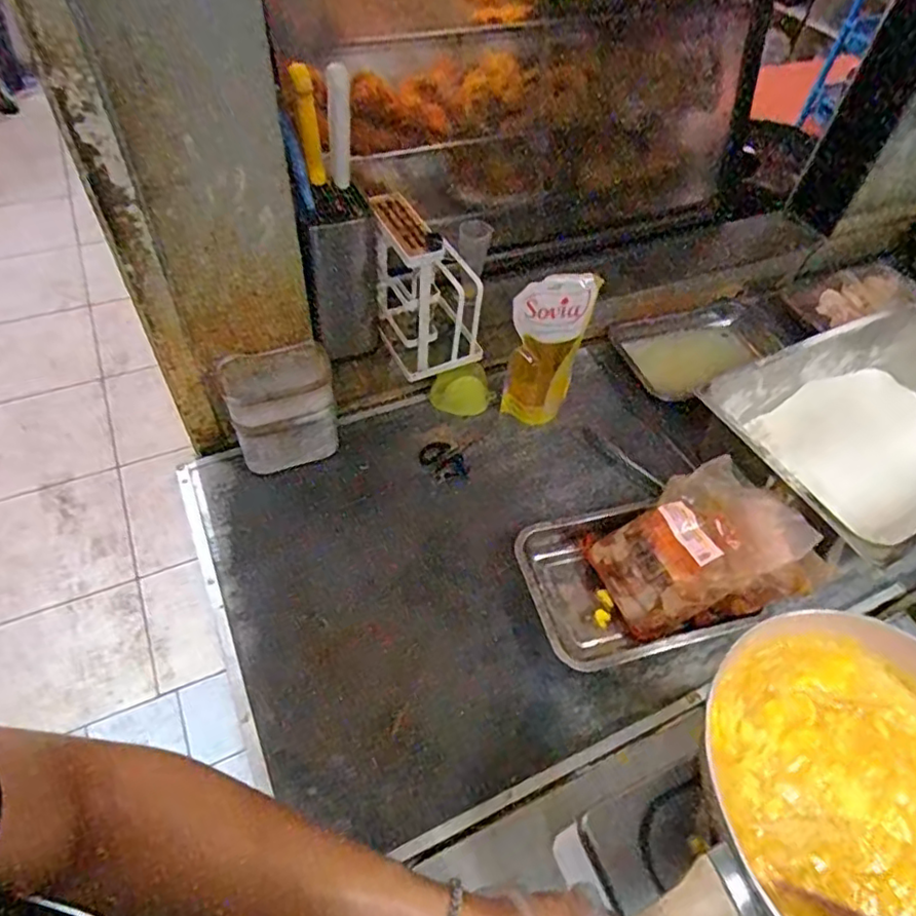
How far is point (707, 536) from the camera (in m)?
0.765
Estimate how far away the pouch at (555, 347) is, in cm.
95.2
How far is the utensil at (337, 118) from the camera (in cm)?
75.4
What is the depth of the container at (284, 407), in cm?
88.1
